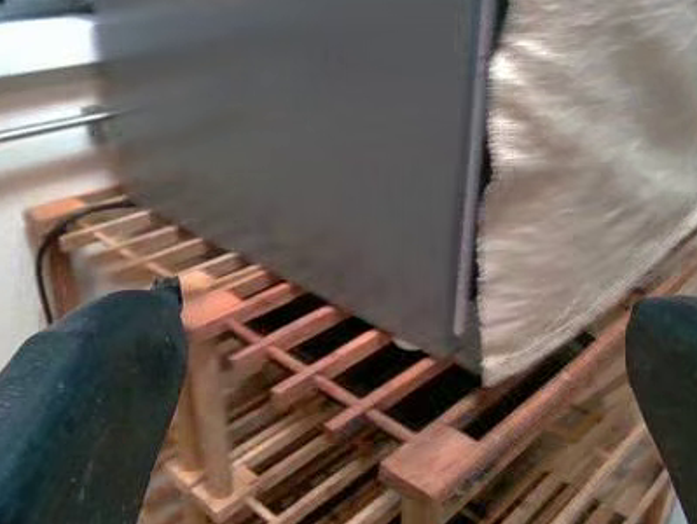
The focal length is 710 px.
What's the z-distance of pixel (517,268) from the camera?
Approx. 16 inches.

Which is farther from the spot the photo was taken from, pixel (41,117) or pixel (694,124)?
Pixel (41,117).

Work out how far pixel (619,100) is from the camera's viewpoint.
Approx. 16 inches.

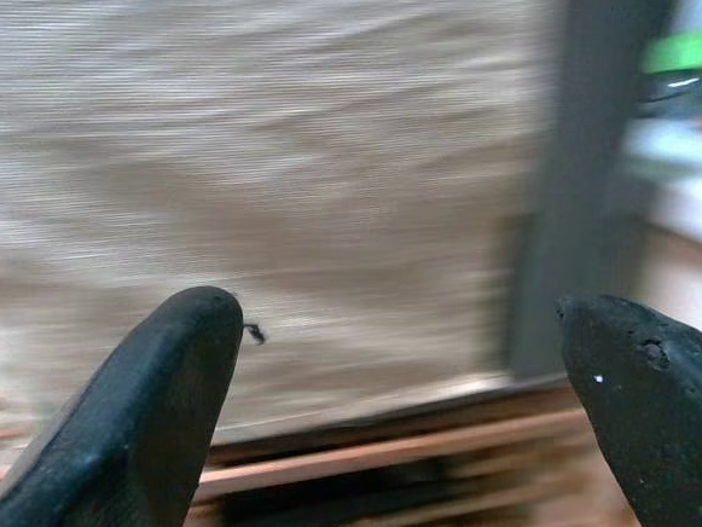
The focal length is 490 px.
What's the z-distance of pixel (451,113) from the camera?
Approx. 11 inches.

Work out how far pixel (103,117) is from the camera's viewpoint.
Approx. 10 inches.

